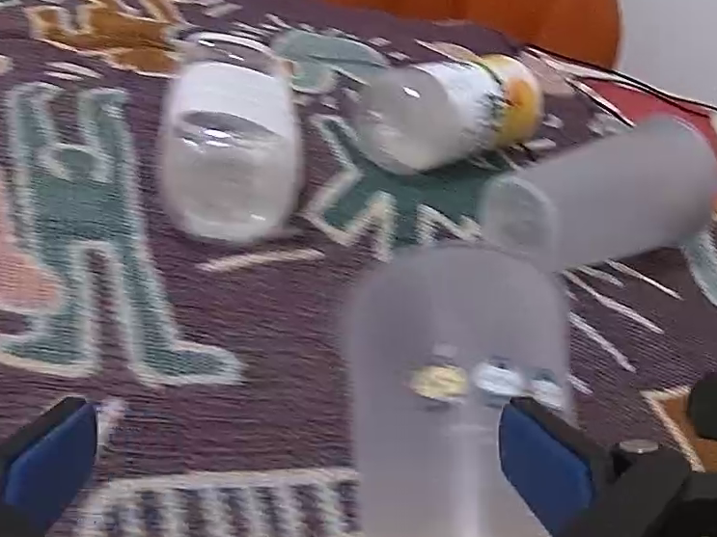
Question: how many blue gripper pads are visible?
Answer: Two

Question: gripper aperture needed for the labelled bottle at pixel (455, 105)?
Answer: Something like 61 mm.

Question: Give me the range from the camera to the labelled bottle at pixel (455, 105).
Answer: Approximately 402 mm.

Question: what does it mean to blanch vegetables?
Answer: Boil briefly, then cool in ice water

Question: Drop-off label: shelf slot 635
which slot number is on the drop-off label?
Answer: 635

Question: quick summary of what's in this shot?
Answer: A gripper is over a dark purple patterned cloth with clear bottles and frosted, cup-like containers on it.

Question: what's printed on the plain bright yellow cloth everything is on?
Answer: The cloth isn't plain yellow, it's dark purple with figures

